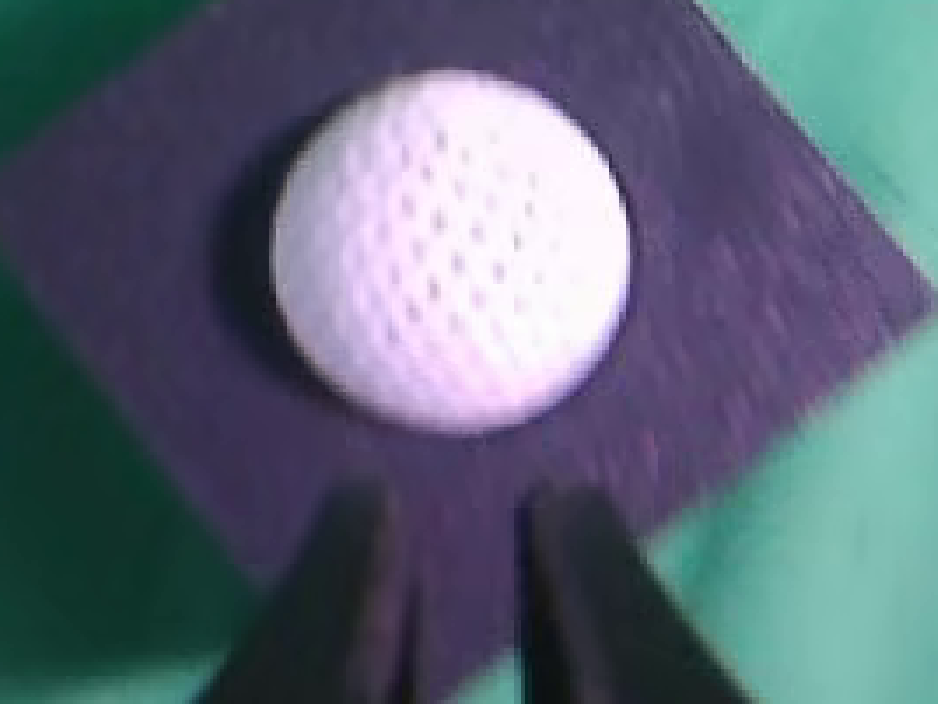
Question: After a pan to centre the large dark navy matte cube seen at [736, 257] that goes twice as far as needed, on which side of centre does the large dark navy matte cube seen at [736, 257] end up, left or right?
Answer: Left.

Question: For the large dark navy matte cube seen at [736, 257] to be deleted by the crop, which half of the frame should be trimmed off, left or right?
Answer: Right.

